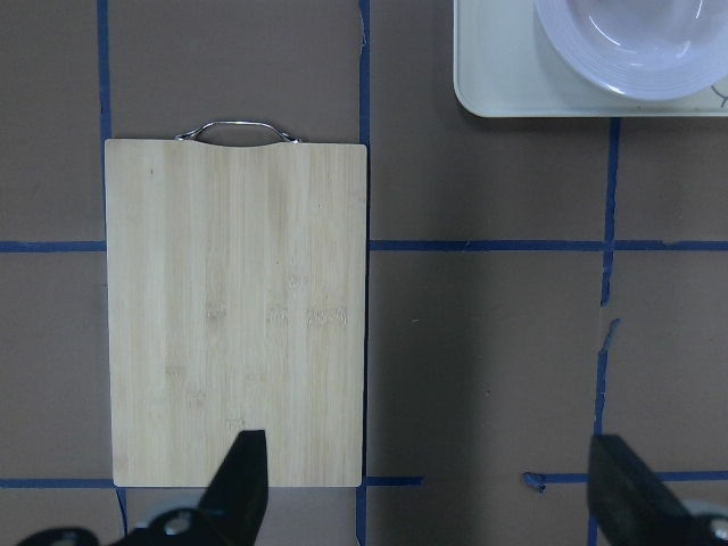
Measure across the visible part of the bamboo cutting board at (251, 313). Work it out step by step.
True size ≈ 24.6 cm
Edge pixels: (109, 313), (363, 313)
Size in pixels = 363 - 109 = 254 px
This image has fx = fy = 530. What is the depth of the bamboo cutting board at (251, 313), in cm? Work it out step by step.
Depth = focal length * true size / size in pixels = 530 * 24.6 / 254 = 51.3 cm
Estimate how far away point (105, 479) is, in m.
0.54
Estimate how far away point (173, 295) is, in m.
0.51
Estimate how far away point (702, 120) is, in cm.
51.1
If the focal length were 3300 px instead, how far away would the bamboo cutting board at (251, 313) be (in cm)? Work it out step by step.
Depth = focal length * true size / size in pixels = 3300 * 24.6 / 254 = 319.6 cm
